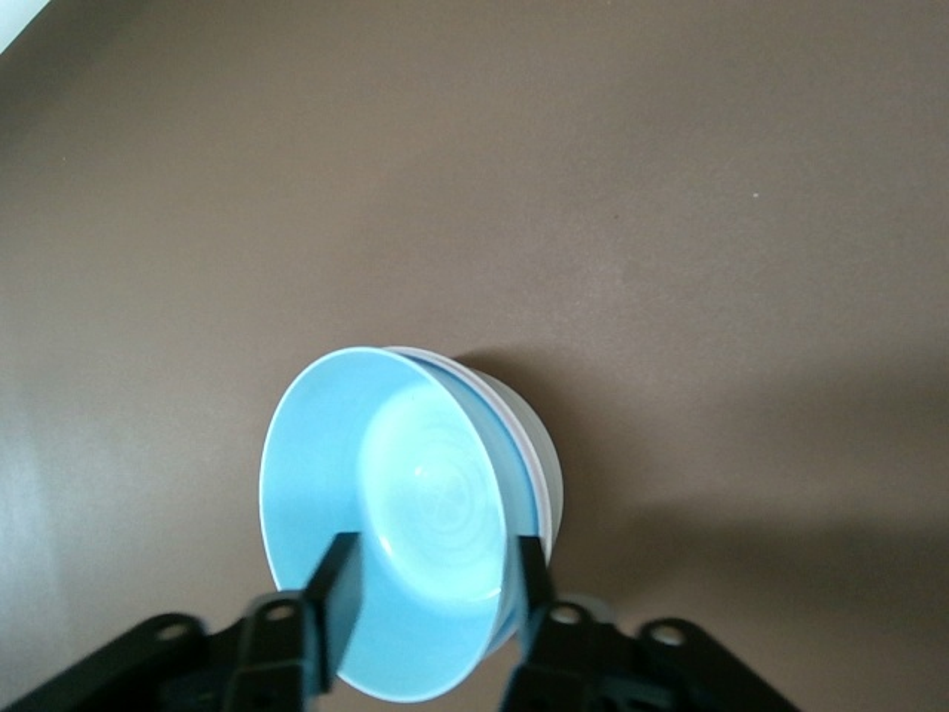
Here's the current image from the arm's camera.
What's the range from the camera to the sky blue bowl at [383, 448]?
It's 24.7 cm away.
Tell me how to nudge the arm so it's aiming right at the sky blue bowl.
2.9 cm to the left and 1.1 cm up should do it.
